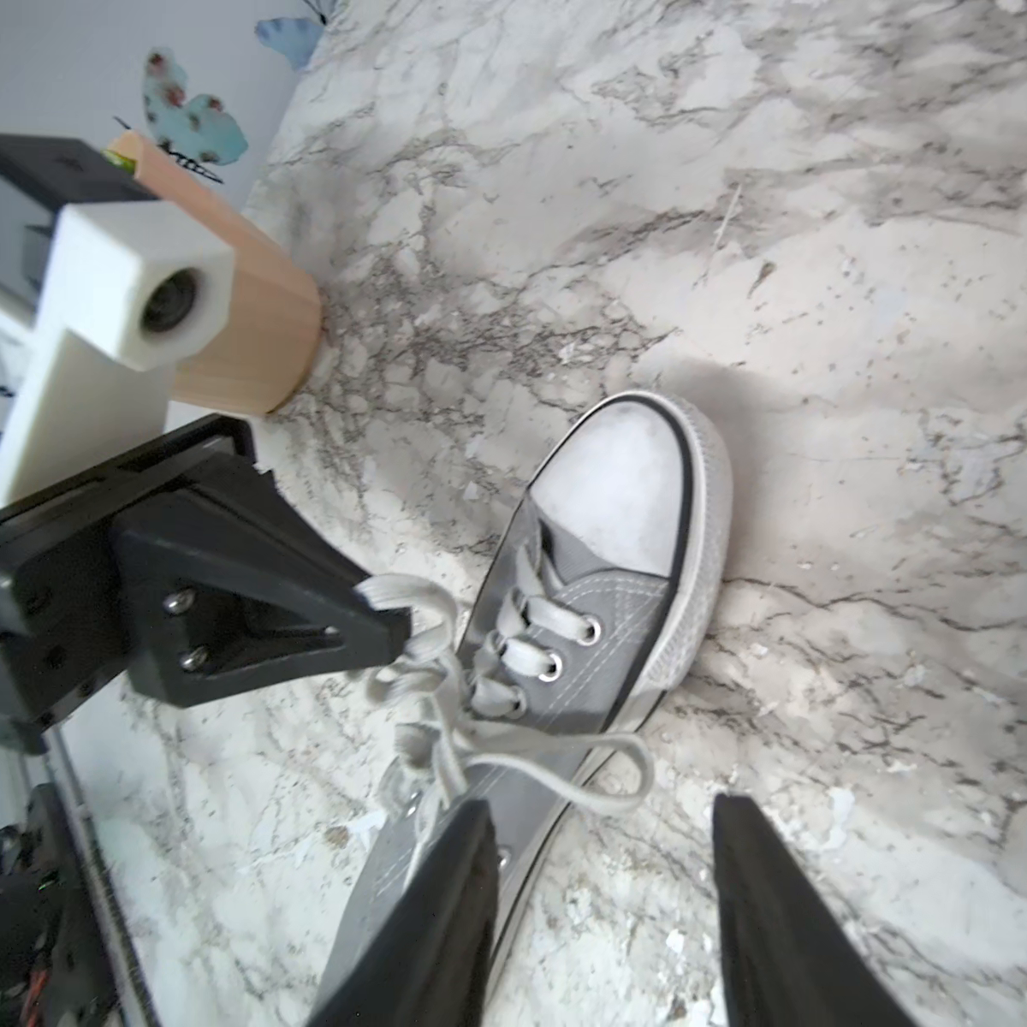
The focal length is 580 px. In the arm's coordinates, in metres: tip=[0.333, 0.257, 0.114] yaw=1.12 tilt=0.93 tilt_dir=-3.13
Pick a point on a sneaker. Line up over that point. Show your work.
Sneaker: pixel (589, 622)
Going straight down, the gripper lands at: (769, 786)
Offset right in the image ~ -0.041 m
Offset up in the image ~ 0.046 m
Image right, in the arm's axes = (cos(yaw), sin(yaw)) = (cos(1.12), sin(1.12)) = (0.436, 0.900)
Image up, in the arm's axes = (-sin(yaw), cos(yaw)) = (-0.900, 0.436)
Move = offset right * image right + offset up * image up = -0.041 * (0.436, 0.900) + 0.046 * (-0.900, 0.436) = (-0.059, -0.017) m
New position = tip + move = (0.333, 0.257) + (-0.059, -0.017) = (0.274, 0.240) m
Distance to move = sqrt((-0.059)**2 + (-0.017)**2) = 0.061 m
Lined up to begin with (within 0.02 m)? 0.061 >= 0.02, so no
